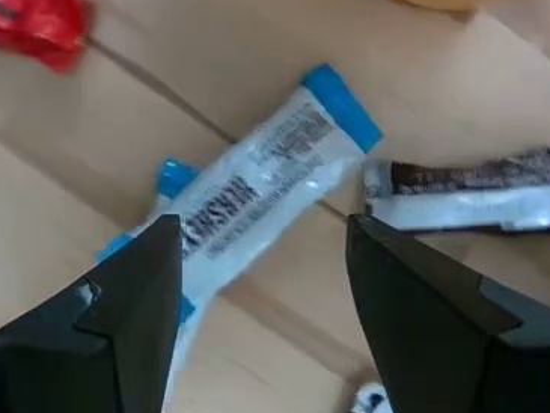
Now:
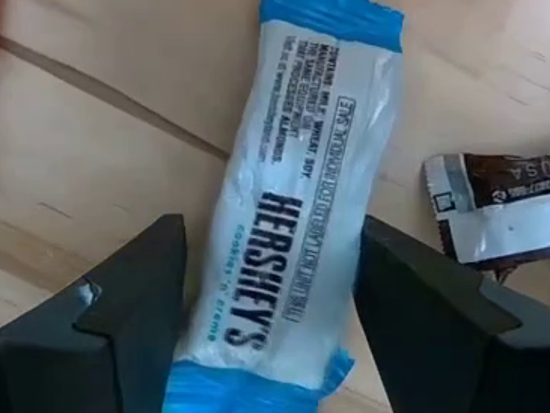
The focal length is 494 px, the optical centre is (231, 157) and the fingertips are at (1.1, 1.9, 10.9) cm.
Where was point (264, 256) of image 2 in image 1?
[217, 210]
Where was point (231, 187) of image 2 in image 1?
[223, 161]
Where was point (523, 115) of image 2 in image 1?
[436, 138]
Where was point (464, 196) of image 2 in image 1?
[386, 189]
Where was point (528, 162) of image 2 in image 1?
[429, 171]
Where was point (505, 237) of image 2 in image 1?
[406, 218]
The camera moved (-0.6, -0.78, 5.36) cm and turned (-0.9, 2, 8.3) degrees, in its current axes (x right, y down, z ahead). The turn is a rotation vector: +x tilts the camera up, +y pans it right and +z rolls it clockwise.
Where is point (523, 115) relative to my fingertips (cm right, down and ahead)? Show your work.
Same point in image 1: (436, 138)
Lens distortion: small
Corrected for the turn = (436, 138) rotated by (0.9, -2, -8.3) degrees = (411, 103)
Shift in x = 411 − 523 = -112 px
Pixels from centre = 411 − 231 = 180 px
Depth = (focal length × move right − pixels from centre × move ahead) / shift = (494 × (-0.6) − 180 × 5.36) / (-112) = (-296.4 − 964.8) / (-112) = -1261.2 / (-112) = 11.3 cm
Right of the camera = (x − centre x) × depth / focal length = (523 − 231) × 11.3 / 494 = 6.7 cm
Down from the camera = (y − centre y) × depth / focal length = (115 − 157) × 11.3 / 494 = -1.0 cm
Offset = (right, down, depth) − fingertips = (6.7, -1.0, 11.3) − (1.1, 1.9, 10.9) = (5.6, -2.9, 0.4) cm
If I closed now, would that point be between the fingertips? no
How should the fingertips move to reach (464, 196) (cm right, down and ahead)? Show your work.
Same point in image 1: (386, 189)
Lens distortion: small
Corrected for the turn = (386, 189) rotated by (0.9, -2, -8.3) degrees = (370, 160)
Shift in x = 370 − 464 = -94 px
Pixels from centre = 370 − 231 = 139 px
Depth = (focal length × move right − pixels from centre × move ahead) / shift = (494 × (-0.6) − 139 × 5.36) / (-94) = (-296.4 − 745.04) / (-94) = -1041.44 / (-94) = 11.1 cm
Right of the camera = (x − centre x) × depth / focal length = (464 − 231) × 11.1 / 494 = 5.2 cm
Down from the camera = (y − centre y) × depth / focal length = (196 − 157) × 11.1 / 494 = 0.9 cm
Offset = (right, down, depth) − fingertips = (5.2, 0.9, 11.1) − (1.1, 1.9, 10.9) = (4.1, -1.0, 0.2) cm
If I closed now, would that point be between the fingertips? maybe
